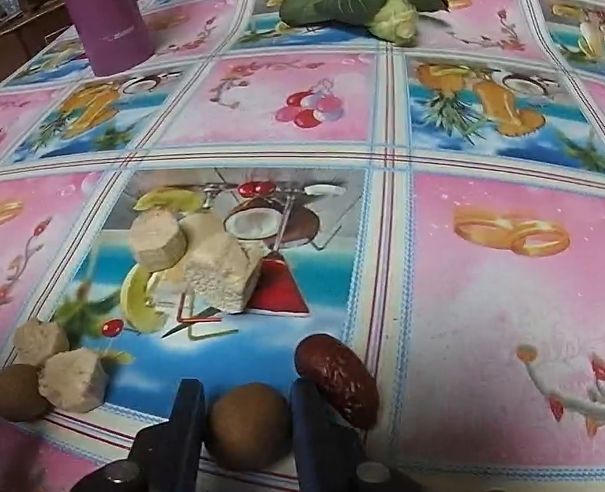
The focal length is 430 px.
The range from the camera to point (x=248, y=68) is 30.1 centimetres.
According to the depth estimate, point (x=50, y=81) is 37.3 centimetres from the camera.
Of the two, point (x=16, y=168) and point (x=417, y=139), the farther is point (x=16, y=168).
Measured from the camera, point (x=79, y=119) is 29.0 centimetres away.
